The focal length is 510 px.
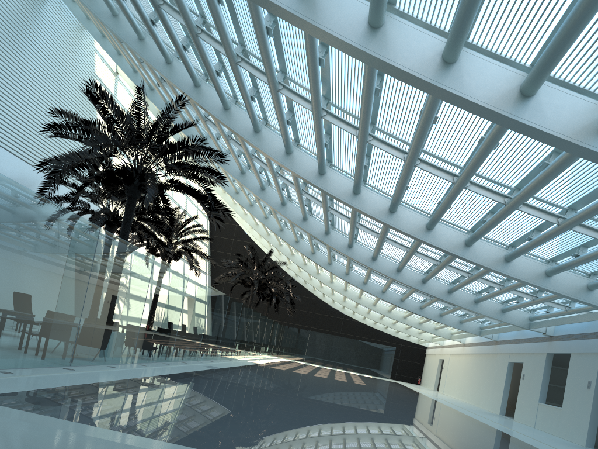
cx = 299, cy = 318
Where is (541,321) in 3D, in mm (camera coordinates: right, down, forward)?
(7831, 80, 16432)

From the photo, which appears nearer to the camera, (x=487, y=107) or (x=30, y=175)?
(x=487, y=107)

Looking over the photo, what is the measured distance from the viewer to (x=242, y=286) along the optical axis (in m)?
43.6

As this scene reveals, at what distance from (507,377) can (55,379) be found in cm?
1854

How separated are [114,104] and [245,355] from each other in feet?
54.2

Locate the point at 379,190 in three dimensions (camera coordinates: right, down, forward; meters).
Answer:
(1.91, -3.07, 12.11)

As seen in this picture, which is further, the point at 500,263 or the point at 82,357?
the point at 500,263

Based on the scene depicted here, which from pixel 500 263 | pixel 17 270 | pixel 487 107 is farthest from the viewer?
pixel 500 263

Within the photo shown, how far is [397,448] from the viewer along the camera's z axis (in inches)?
302

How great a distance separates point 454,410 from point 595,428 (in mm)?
5685

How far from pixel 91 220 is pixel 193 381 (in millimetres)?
8749

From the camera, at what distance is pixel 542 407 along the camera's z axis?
1722cm

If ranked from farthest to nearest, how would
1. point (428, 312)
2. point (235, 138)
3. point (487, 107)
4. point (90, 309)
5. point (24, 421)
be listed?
point (428, 312) > point (235, 138) > point (90, 309) > point (487, 107) > point (24, 421)

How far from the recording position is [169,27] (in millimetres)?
10289

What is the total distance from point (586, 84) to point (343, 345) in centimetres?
3594

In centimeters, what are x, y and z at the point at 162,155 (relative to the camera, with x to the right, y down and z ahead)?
(-340, -409, 1270)

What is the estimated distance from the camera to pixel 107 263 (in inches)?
396

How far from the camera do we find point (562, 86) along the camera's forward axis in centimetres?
582

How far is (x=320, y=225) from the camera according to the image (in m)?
18.2

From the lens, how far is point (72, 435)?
179 inches

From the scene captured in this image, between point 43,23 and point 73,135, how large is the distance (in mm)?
9653

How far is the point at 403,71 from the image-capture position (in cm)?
588
